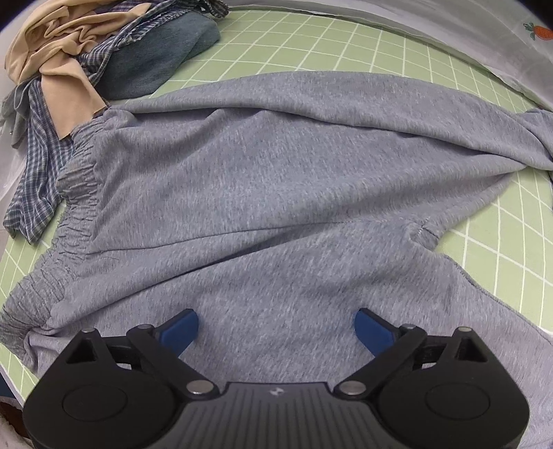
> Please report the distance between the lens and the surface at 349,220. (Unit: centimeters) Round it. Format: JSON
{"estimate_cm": 16}
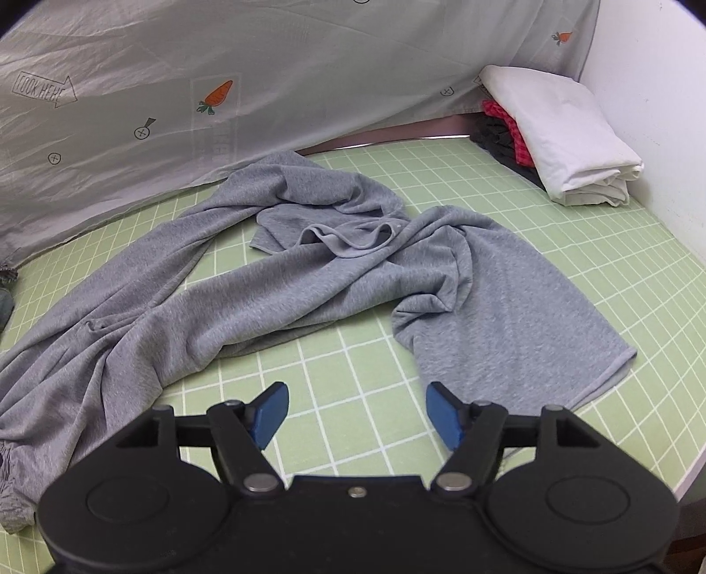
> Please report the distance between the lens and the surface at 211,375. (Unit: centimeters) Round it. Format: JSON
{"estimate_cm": 27}
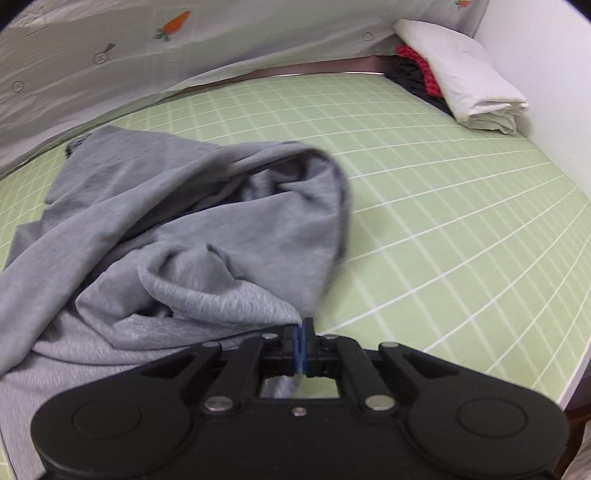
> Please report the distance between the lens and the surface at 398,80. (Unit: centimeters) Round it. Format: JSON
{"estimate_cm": 52}
